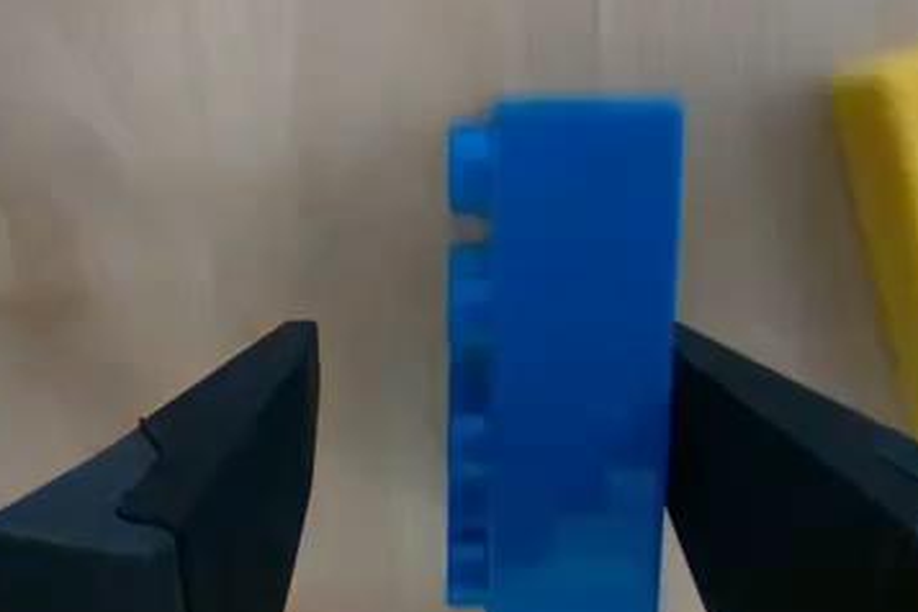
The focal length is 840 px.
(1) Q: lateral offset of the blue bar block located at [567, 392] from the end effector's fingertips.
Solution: Right 9 millimetres.
